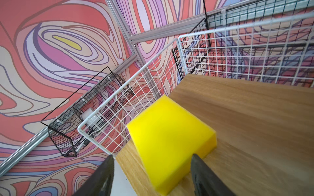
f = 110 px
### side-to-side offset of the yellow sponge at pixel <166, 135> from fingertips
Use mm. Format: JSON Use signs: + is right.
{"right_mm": 18}

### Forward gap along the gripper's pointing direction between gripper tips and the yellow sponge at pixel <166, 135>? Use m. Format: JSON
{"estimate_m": 0.026}

